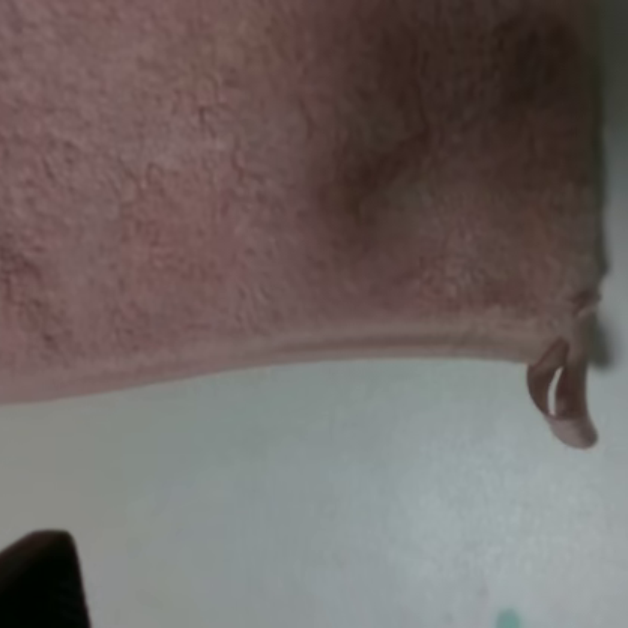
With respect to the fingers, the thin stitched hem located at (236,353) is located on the left.
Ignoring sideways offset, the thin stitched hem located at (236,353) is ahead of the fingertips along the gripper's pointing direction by 7 centimetres.
